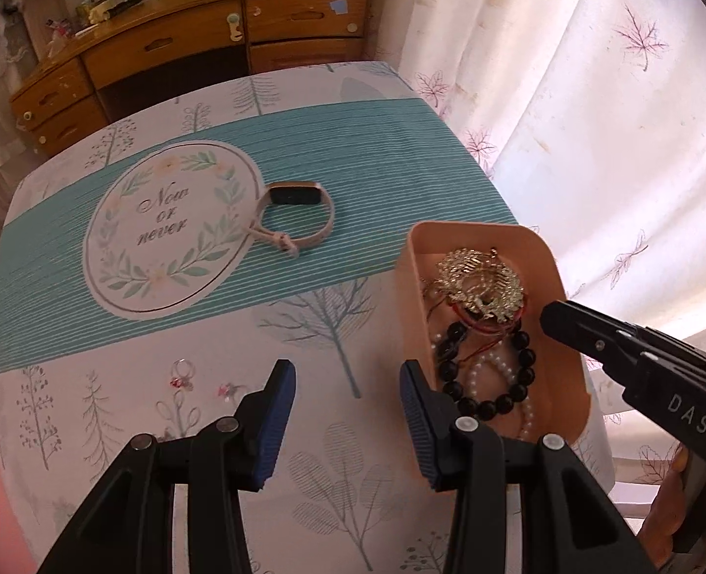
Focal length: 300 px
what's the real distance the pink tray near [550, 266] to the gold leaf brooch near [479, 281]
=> The pink tray near [550, 266] and the gold leaf brooch near [479, 281] are 6.7 cm apart.
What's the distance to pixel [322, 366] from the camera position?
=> Along the camera's viewing axis, pixel [322, 366] is 20.4 cm out.
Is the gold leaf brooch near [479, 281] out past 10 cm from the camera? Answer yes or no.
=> Yes
